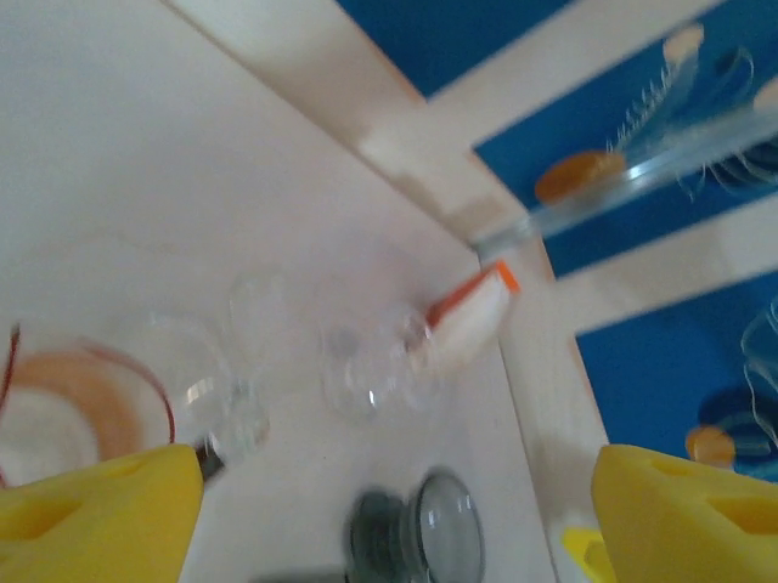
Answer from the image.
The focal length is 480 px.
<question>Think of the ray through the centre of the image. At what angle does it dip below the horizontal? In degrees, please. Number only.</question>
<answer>29</answer>
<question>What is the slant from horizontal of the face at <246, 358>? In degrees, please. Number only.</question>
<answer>0</answer>
